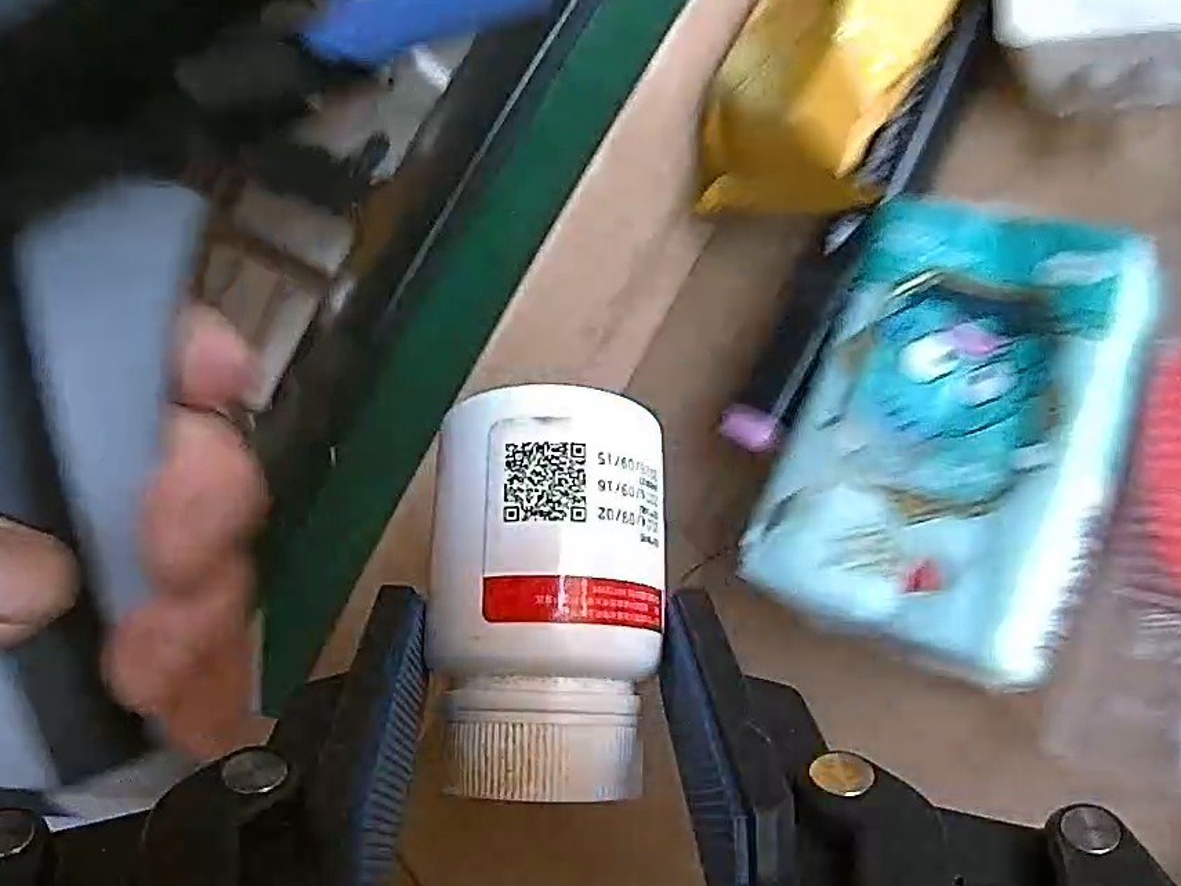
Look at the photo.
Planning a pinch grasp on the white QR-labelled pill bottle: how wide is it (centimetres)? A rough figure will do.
about 3 centimeters
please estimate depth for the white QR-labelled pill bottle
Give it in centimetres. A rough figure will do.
about 11 centimeters
